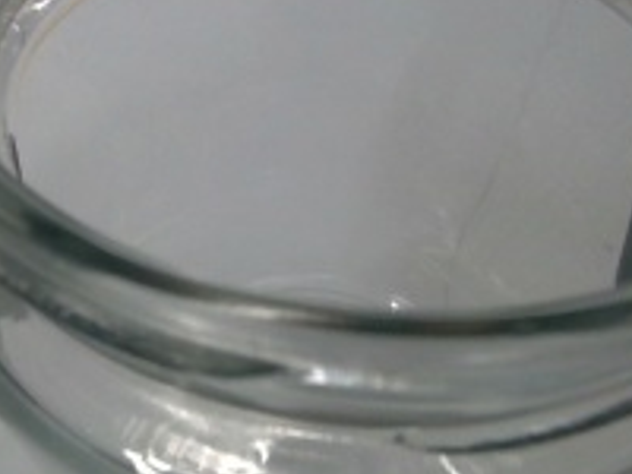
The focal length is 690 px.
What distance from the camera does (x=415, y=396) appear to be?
0.06 m

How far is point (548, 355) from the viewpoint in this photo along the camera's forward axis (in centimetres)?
6.5

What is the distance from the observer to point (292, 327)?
0.06 metres

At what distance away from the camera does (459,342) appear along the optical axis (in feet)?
0.21

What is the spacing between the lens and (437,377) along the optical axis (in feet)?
0.21

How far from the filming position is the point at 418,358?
2.48 inches
